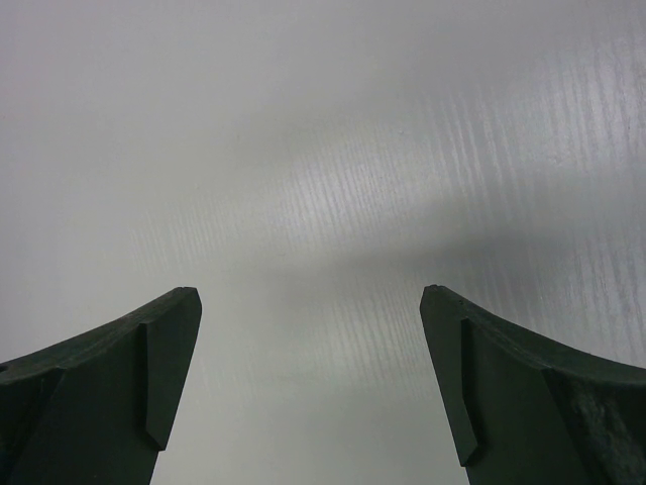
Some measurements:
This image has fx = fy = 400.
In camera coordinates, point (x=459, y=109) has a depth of 178 millimetres.
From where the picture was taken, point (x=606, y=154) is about 156 millimetres away.
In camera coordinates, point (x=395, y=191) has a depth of 196 millimetres.
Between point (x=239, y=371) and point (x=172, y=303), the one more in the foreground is point (x=172, y=303).
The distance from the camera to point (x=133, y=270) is 291 millimetres.
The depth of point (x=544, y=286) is 172 millimetres.
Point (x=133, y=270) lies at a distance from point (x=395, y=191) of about 205 millimetres.
